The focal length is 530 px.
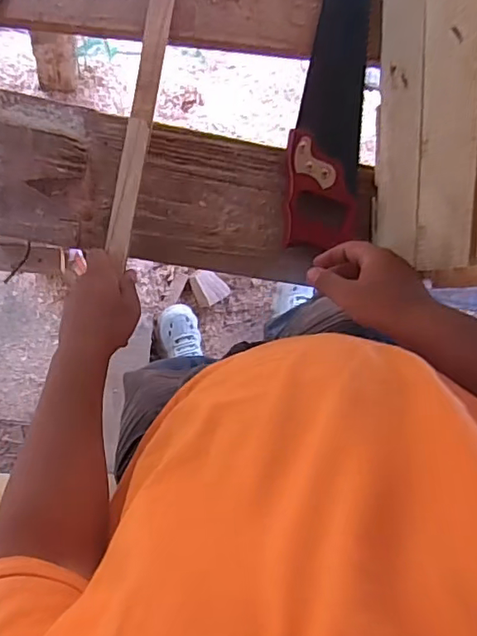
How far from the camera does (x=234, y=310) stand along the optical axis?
1376 mm

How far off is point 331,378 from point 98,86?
4.327 ft

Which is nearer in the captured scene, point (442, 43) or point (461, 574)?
point (461, 574)

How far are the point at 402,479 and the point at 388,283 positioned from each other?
27.8 cm

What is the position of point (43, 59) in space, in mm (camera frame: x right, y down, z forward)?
(-437, -561, 1190)

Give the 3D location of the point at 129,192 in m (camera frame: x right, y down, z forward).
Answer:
(-0.125, -0.136, 0.597)

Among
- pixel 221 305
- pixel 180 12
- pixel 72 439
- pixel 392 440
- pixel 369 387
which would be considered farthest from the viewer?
pixel 221 305

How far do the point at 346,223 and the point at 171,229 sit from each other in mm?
213

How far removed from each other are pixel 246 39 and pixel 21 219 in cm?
33.6

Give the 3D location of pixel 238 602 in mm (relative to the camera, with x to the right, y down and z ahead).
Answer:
(0, 117, 206)

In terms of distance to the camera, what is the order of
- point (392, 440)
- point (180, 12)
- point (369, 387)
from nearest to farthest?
point (392, 440), point (369, 387), point (180, 12)

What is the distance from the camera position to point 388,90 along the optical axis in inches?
26.16

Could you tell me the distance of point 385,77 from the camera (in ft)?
2.194

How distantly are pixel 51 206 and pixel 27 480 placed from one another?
315 mm

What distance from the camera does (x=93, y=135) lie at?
613 millimetres

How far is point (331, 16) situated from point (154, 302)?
2.395 feet

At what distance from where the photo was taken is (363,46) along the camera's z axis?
2.259ft

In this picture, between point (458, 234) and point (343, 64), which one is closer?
point (458, 234)

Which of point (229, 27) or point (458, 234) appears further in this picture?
point (229, 27)

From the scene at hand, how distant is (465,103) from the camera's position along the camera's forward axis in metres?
0.530

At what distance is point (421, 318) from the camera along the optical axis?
18.08 inches

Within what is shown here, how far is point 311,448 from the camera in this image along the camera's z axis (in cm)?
28.2

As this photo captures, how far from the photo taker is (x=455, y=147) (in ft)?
1.787
